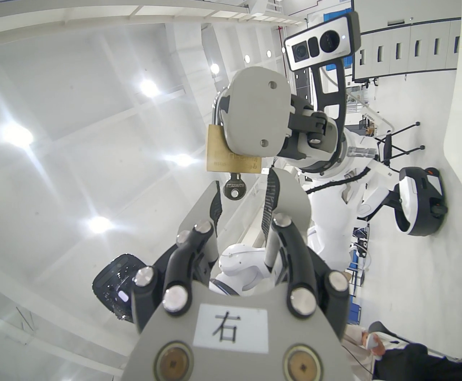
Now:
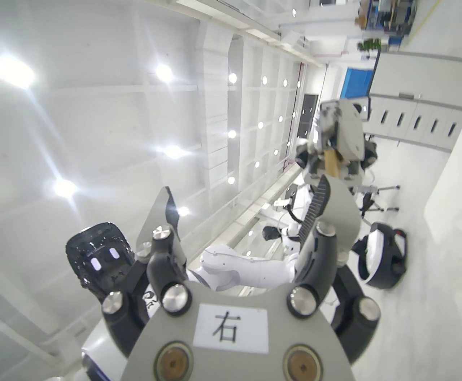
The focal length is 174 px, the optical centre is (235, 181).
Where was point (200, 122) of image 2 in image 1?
[198, 123]
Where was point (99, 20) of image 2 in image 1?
[73, 61]
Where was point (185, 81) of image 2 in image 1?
[171, 89]
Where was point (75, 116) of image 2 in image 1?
[84, 157]
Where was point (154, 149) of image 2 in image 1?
[165, 164]
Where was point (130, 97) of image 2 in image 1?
[125, 123]
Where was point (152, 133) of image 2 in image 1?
[157, 149]
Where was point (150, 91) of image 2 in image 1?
[141, 110]
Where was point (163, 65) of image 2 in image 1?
[147, 80]
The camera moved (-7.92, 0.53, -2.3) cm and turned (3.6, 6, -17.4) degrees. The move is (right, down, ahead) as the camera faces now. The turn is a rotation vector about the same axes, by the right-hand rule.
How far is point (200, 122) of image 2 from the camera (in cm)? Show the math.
In image 1: (198, 123)
Lens distortion: small
With the camera's turn undone = (198, 123) rotated by (-3.6, -6, 17.4) degrees = (197, 123)
Disparity in x = 197 - 200 = -3 px, too small to triangulate
Estimated depth ~ 545.1 cm
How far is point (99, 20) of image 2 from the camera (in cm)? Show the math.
In image 1: (73, 61)
Lens distortion: too large to triangulate
Estimated depth ~ 289.4 cm
